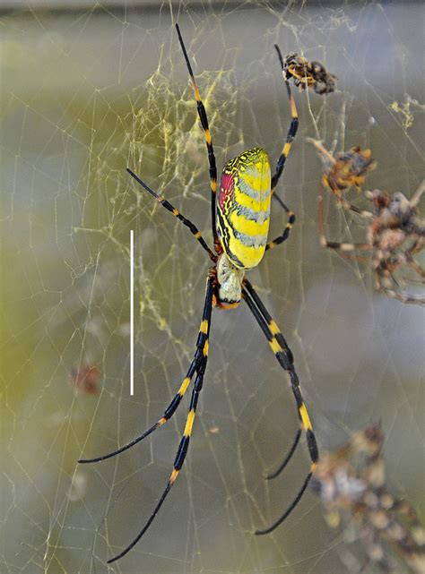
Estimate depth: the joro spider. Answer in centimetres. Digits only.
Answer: 13.1
